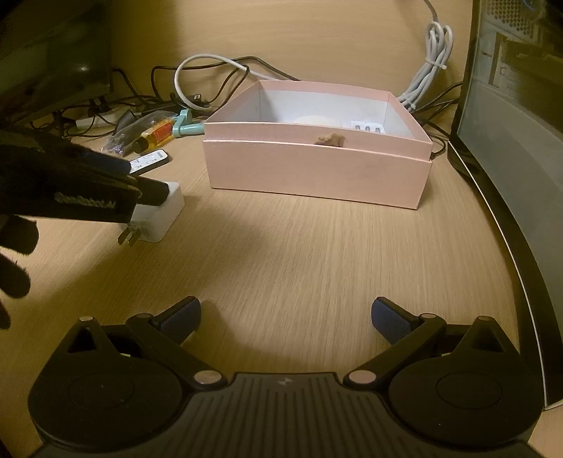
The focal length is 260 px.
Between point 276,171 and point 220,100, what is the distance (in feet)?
1.026

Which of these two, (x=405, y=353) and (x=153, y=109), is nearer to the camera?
(x=405, y=353)

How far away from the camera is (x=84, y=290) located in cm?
15.2

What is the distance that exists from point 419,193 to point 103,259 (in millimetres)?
275

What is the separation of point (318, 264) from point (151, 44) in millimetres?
534

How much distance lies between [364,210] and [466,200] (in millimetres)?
134

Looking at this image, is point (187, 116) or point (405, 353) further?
point (187, 116)

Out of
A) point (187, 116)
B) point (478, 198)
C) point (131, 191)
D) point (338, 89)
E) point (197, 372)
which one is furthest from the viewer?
point (187, 116)

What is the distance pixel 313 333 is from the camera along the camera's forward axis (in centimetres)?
13.9

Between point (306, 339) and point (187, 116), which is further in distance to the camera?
point (187, 116)

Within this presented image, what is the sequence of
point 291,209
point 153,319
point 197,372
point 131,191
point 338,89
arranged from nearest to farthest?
1. point 197,372
2. point 153,319
3. point 131,191
4. point 291,209
5. point 338,89

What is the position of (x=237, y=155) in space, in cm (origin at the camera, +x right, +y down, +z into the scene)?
(-4.0, -7.3, 21.4)

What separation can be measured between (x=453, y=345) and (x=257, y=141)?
0.638 ft

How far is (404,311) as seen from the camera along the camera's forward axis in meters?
0.104

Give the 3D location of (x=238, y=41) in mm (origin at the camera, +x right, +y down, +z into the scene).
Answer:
(-78, -340, 346)

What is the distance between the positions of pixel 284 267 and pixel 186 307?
7.8 centimetres

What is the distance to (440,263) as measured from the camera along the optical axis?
173 mm

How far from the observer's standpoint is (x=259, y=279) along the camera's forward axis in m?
0.166

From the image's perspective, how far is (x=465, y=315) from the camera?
5.51 inches

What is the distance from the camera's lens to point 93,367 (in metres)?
0.047

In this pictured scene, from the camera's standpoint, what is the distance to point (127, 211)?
0.124 meters

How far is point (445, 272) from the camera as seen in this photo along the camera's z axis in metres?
0.167

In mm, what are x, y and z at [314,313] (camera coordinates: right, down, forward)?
(18, 42, 148)
